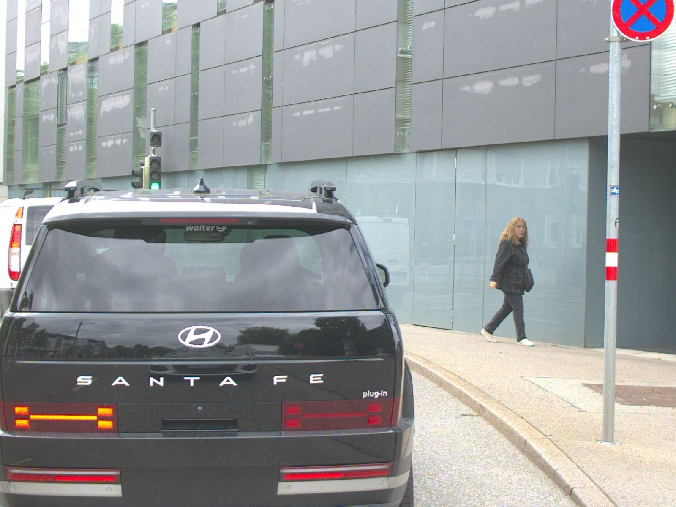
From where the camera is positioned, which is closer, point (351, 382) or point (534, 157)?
point (351, 382)

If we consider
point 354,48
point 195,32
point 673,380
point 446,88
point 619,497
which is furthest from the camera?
point 195,32

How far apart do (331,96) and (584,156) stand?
299 inches

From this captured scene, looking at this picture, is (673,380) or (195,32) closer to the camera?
(673,380)

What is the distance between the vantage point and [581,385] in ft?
44.7

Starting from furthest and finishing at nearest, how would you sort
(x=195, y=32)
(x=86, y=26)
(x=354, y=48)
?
(x=86, y=26)
(x=195, y=32)
(x=354, y=48)

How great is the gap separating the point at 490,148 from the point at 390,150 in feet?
9.96

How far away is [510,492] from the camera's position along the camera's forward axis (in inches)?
331

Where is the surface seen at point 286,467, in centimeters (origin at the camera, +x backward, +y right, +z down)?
(-565, -20, 83)

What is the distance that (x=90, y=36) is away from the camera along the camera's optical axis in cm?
4106

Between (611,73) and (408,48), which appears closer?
(611,73)

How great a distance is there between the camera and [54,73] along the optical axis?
43729mm

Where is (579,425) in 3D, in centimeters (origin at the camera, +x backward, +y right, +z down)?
(-1062, 177, 125)

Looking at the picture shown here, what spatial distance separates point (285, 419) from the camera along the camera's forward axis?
5.64 meters

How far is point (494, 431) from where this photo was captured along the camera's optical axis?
10950 millimetres

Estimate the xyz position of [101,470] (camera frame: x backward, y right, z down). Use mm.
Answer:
(-5599, -916, 835)

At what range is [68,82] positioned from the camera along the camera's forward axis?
4231 centimetres

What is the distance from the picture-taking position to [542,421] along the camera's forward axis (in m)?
10.7

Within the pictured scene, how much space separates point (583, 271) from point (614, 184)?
1212 mm

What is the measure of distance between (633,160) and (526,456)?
1020 cm

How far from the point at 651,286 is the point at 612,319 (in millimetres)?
767

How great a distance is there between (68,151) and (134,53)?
646 cm

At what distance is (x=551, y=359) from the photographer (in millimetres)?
16477
